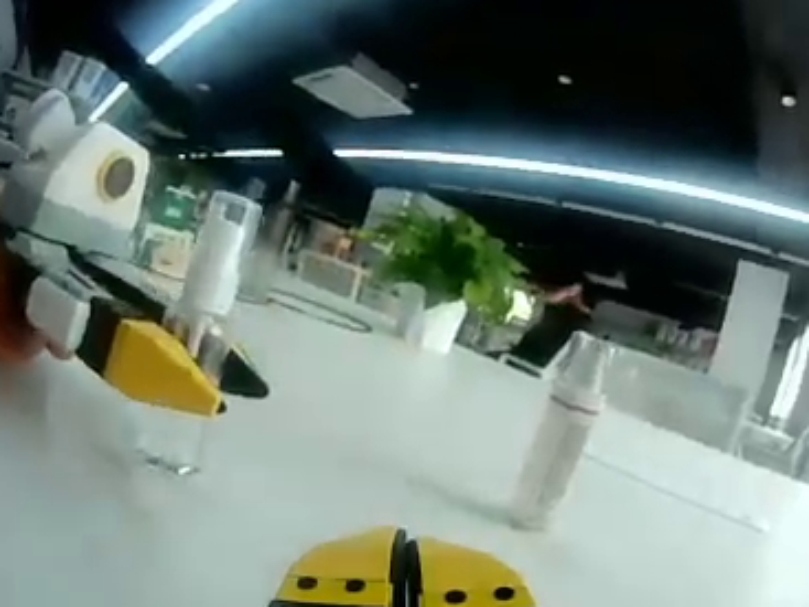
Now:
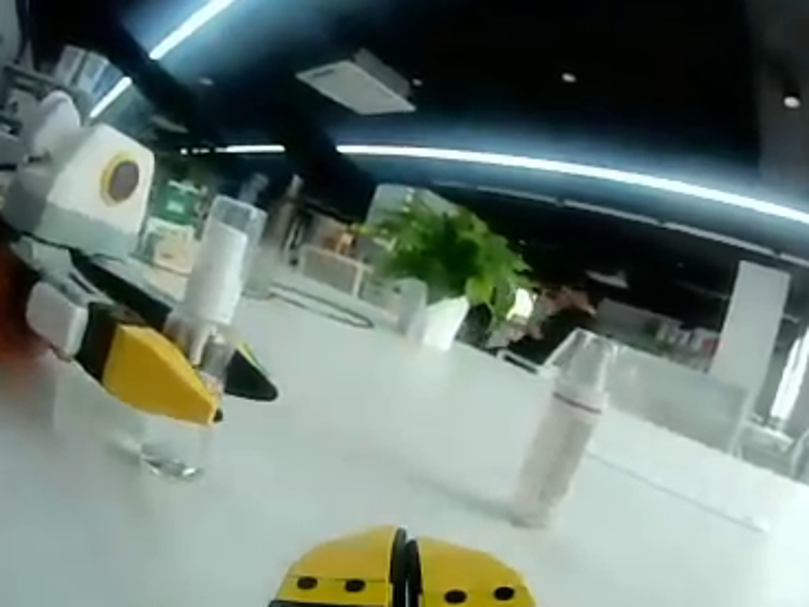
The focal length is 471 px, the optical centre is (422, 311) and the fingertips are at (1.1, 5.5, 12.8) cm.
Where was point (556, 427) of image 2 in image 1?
[553, 429]
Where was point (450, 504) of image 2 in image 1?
[450, 507]
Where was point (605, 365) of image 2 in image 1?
[601, 367]
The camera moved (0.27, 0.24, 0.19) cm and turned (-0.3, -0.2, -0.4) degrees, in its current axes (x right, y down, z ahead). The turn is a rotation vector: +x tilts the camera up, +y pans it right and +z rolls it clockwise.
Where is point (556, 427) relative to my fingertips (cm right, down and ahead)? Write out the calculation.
In image 1: (553, 429)
Lens distortion: small
With the camera's turn undone = (553, 429) rotated by (0.3, 0.2, 0.4) degrees = (554, 427)
Shift in x = 554 - 556 = -2 px, too small to triangulate
Depth ≈ 26.2 cm
Right of the camera ≈ 7.8 cm
Down from the camera ≈ 6.8 cm
From the fingertips = (right, down, depth) - fingertips = (7.8, 6.8, 26.2) - (1.1, 5.5, 12.8) = (6.7, 1.3, 13.4) cm
Is that point where the fingertips would close? no
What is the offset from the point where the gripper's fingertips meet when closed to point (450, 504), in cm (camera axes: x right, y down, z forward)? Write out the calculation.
In image 1: (450, 507)
Lens distortion: small
With the camera's turn undone = (450, 507) rotated by (0.3, 0.2, 0.4) degrees = (450, 504)
Shift in x = 450 - 450 = 0 px, too small to triangulate
Depth ≈ 26.4 cm
Right of the camera ≈ 1.7 cm
Down from the camera ≈ 11.5 cm
From the fingertips = (right, down, depth) - fingertips = (1.7, 11.5, 26.4) - (1.1, 5.5, 12.8) = (0.6, 6.0, 13.6) cm
Is that point where the fingertips would close? no
